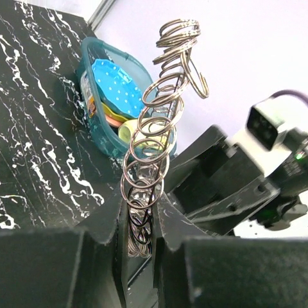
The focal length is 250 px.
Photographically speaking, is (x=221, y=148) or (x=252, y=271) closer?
(x=252, y=271)

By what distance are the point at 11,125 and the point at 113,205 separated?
1.448 ft

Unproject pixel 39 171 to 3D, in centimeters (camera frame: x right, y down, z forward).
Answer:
(-21.3, 3.3, 45.5)

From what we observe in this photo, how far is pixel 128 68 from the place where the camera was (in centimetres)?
79.0

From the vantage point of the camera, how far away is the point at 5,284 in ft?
0.097

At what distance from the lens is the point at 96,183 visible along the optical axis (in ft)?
1.758

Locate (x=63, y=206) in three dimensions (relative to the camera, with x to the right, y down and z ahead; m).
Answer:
(-0.168, 0.096, 0.454)

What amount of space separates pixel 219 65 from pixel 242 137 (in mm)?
538

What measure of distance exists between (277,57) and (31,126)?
2.088 feet

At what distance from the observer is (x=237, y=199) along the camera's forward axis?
0.247 m

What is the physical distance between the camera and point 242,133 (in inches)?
11.27

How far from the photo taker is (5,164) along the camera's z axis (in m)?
0.415

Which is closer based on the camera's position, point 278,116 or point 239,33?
point 278,116

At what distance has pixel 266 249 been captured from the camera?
35 mm

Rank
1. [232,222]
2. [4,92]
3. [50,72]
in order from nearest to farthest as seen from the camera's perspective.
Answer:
[232,222] → [4,92] → [50,72]

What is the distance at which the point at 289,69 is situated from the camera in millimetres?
670

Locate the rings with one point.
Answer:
[160,122]

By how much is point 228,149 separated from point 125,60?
0.595 m
